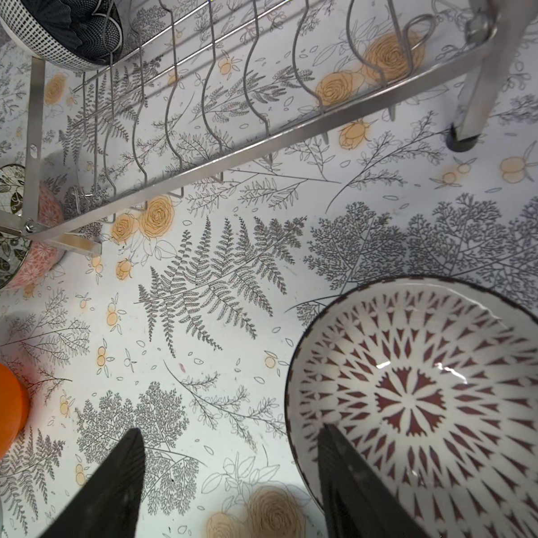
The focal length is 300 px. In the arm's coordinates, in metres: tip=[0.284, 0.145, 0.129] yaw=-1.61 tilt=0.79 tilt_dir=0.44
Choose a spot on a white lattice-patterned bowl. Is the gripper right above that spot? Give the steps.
White lattice-patterned bowl: at (445, 405)
Spot straight below the gripper: (283, 405)
Error right in the picture ≈ 0.076 m
Error up in the picture ≈ 0.000 m
Picture right, in the arm's axes = (cos(yaw), sin(yaw)) = (cos(-1.61), sin(-1.61)) = (-0.039, -0.999)
Picture up, in the arm's axes = (-sin(yaw), cos(yaw)) = (0.999, -0.039)
Move = error right × picture right + error up × picture up = 0.076 × (-0.039, -0.999) + 0.000 × (0.999, -0.039) = (-0.003, -0.076) m
New position = tip + move = (0.284, 0.145) + (-0.003, -0.076) = (0.281, 0.069) m
Distance to move = √((-0.003)² + (-0.076)²) = 0.076 m
Lined up (within 0.02 m)? 0.076 ≥ 0.02, so no
